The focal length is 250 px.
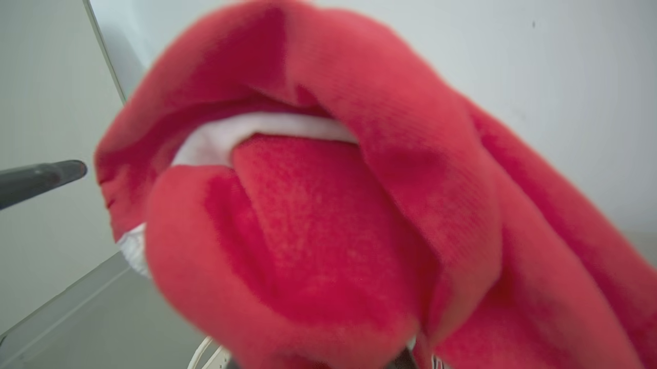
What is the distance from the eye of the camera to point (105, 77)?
2.096 feet

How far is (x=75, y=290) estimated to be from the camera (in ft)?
2.09

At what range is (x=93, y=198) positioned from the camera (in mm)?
652

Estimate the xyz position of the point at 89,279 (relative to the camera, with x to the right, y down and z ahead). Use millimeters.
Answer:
(-658, 207, 665)

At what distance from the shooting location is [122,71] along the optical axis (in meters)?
0.69

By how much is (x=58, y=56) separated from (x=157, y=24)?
0.905 feet

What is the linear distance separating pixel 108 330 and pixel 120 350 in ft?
0.28

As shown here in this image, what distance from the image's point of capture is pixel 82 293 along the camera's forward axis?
65.1 cm

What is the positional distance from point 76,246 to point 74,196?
134 millimetres

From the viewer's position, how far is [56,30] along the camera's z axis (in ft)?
1.65

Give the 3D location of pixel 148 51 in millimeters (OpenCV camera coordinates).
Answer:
(-549, -468, 741)

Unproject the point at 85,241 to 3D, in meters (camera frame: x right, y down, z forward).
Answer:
(-0.650, 0.099, 0.649)

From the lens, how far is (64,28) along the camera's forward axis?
0.51 metres

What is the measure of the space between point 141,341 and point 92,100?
61.8 centimetres

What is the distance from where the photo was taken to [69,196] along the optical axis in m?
0.60

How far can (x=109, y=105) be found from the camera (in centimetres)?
66.4

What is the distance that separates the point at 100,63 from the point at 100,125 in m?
0.16

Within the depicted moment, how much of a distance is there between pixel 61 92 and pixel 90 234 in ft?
1.18
